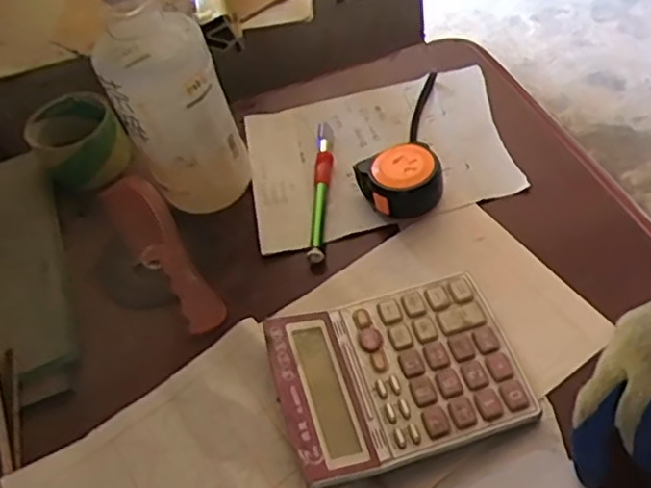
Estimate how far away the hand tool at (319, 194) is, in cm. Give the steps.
Edge pixels: (327, 123), (315, 266)
True size across the view ≈ 13.2 cm
Size in pixels = √((327 - 315)² + (266 - 123)²) = 144 px
Focal length ≈ 670 px
Depth = focal length × true size / size in pixels = 670 × 13.2 / 144 = 61.4 cm
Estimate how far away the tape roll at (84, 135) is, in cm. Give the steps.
Edge pixels: (51, 100), (107, 183)
True size across the view ≈ 9.8 cm
Size in pixels = √((107 - 51)² + (183 - 100)²) = 100 px
Depth = focal length × true size / size in pixels = 670 × 9.8 / 100 = 65.7 cm
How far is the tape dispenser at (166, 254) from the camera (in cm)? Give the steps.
Edge pixels: (119, 180), (211, 330)
True size across the view ≈ 15.7 cm
Size in pixels = √((211 - 119)² + (330 - 180)²) = 176 px
Depth = focal length × true size / size in pixels = 670 × 15.7 / 176 = 59.8 cm
